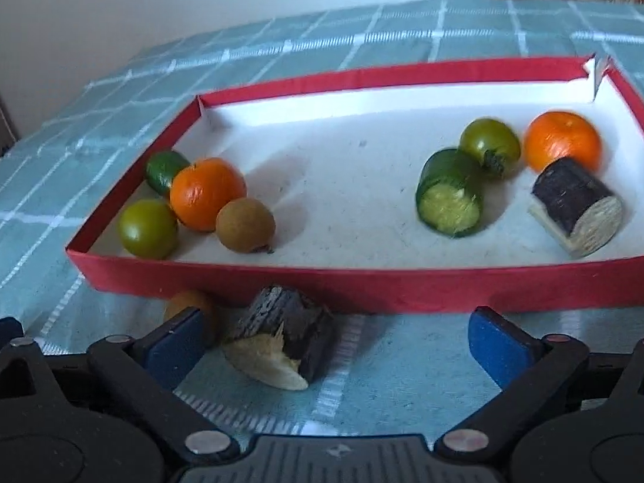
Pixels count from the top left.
(1) What depth does the camera see the brown kiwi located at (245, 225) at? A rough figure will do. Answer in a sentence.
Solution: The brown kiwi located at (245, 225) sits 8 in from the camera.
(2) Camera-to-cut cucumber located at (448, 199) range? A rough figure will do. Answer in a sentence.
Solution: Seen from the camera, the cut cucumber located at (448, 199) lies at a depth of 8 in.
(3) Check whether the width of the brown kiwi located at (245, 225) is under 2.3 in.
Solution: Yep
